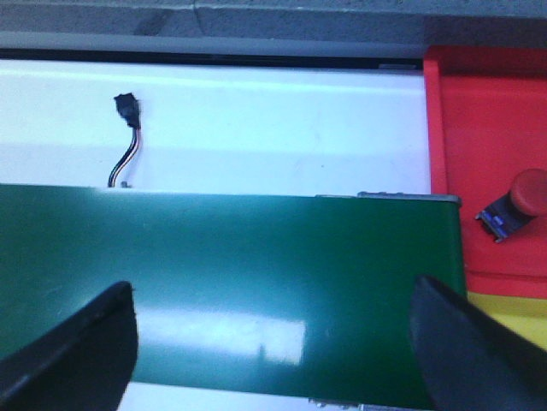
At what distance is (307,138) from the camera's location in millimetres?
430

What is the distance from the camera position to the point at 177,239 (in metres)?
0.332

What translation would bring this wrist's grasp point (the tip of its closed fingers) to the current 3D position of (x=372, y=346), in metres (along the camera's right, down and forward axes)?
(0.067, 0.072, 0.177)

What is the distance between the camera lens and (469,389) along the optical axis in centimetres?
8.5

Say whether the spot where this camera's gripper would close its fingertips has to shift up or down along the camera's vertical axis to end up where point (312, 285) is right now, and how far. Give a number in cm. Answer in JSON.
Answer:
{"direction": "down", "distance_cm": 3.4}

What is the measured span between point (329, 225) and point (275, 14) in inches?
7.88

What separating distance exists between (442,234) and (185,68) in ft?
1.060

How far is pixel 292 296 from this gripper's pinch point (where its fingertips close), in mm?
198

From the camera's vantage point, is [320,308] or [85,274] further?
[85,274]

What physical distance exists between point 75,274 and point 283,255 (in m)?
0.161

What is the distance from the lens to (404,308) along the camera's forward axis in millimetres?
301

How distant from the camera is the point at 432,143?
0.387 m

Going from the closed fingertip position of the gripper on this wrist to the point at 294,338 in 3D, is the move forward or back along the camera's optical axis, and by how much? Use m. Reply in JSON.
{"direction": "forward", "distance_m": 0.183}

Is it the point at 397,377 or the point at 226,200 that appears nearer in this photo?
the point at 397,377

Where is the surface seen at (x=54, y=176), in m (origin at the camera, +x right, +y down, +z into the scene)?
(-0.221, -0.019, 0.433)

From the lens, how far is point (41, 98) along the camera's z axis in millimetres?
473

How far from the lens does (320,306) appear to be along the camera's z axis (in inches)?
12.03

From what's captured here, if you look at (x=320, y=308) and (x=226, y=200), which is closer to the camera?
(x=320, y=308)

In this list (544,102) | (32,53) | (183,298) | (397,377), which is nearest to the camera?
(397,377)

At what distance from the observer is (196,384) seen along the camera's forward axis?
29.2 centimetres

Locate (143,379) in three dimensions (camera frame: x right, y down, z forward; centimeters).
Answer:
(-8.9, 12.8, 29.6)

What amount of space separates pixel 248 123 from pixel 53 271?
22.7 centimetres

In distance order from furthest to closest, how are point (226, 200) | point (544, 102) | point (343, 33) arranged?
point (544, 102), point (343, 33), point (226, 200)

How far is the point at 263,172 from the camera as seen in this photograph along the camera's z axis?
1.375 ft

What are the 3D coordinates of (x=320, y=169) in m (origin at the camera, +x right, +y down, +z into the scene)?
(0.049, -0.026, 0.417)

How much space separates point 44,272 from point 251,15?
0.920ft

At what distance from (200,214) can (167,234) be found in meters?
0.030
